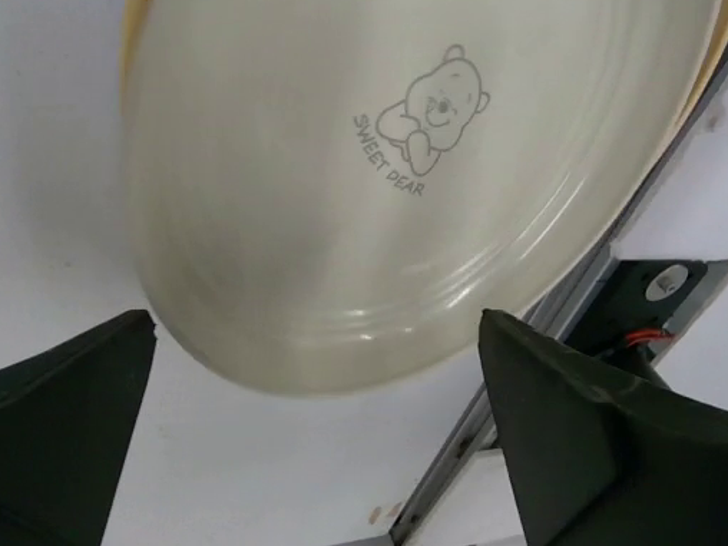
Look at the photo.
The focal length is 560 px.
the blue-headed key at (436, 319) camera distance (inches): not in view
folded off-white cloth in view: false
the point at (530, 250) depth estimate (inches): 9.9
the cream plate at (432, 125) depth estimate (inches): 8.7
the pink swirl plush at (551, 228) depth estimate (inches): not in this picture
